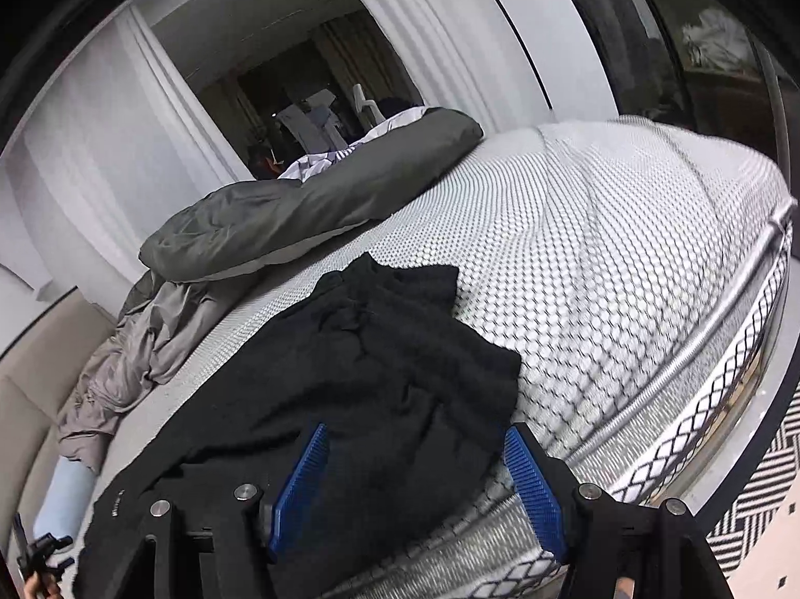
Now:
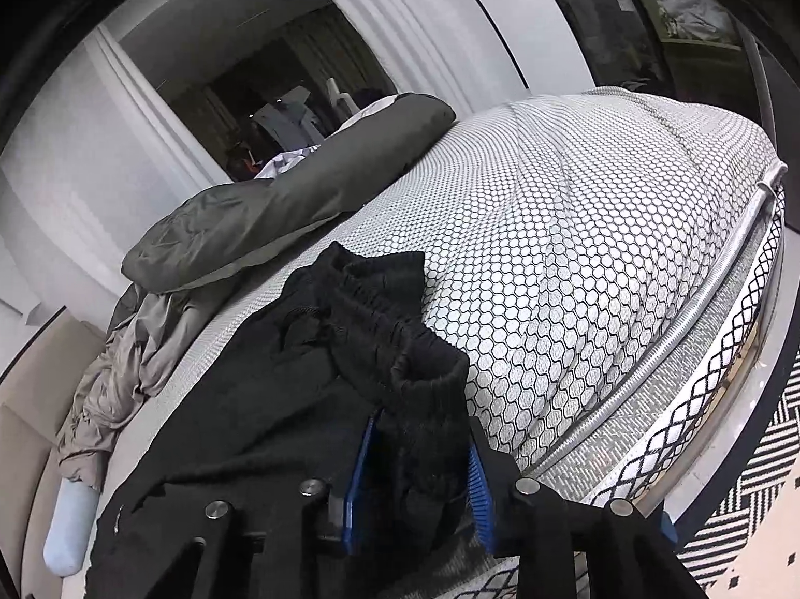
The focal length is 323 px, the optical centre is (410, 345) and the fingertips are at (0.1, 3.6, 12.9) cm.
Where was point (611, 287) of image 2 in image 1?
[632, 310]
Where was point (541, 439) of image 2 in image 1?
[566, 442]
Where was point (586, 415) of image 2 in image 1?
[604, 422]
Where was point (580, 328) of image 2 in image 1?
[605, 345]
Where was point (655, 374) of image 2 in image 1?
[665, 390]
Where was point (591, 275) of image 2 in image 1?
[615, 299]
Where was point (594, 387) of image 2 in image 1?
[614, 398]
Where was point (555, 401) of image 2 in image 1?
[580, 408]
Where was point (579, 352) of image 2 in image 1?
[603, 366]
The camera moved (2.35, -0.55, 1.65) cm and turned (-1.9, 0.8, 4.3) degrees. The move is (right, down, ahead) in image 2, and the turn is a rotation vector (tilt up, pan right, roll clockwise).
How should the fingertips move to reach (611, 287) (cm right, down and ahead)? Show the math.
Match in image 1: (632, 310)
Lens distortion: too large to triangulate
Depth by eye ≈ 16.0 cm
Right of the camera ≈ 11.7 cm
Down from the camera ≈ -3.4 cm
Offset = (right, down, depth) − fingertips = (11.7, -3.4, 16.0) − (0.1, 3.6, 12.9) = (11.6, -7.0, 3.1) cm
Would closing now pinch that exact spot? no
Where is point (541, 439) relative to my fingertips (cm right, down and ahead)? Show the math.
Match in image 1: (566, 442)
Lens distortion: too large to triangulate
Depth by eye ≈ 15.0 cm
Right of the camera ≈ 6.6 cm
Down from the camera ≈ 4.8 cm
Offset = (right, down, depth) − fingertips = (6.6, 4.8, 15.0) − (0.1, 3.6, 12.9) = (6.5, 1.2, 2.1) cm
Would closing now pinch that exact spot? no
